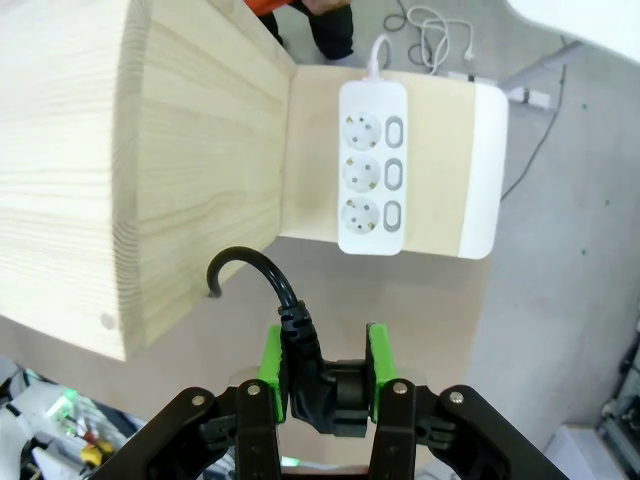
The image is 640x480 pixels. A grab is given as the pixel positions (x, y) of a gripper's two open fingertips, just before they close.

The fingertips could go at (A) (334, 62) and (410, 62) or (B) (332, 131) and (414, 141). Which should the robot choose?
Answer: B

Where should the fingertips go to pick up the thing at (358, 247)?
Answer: [[331, 142], [413, 144]]

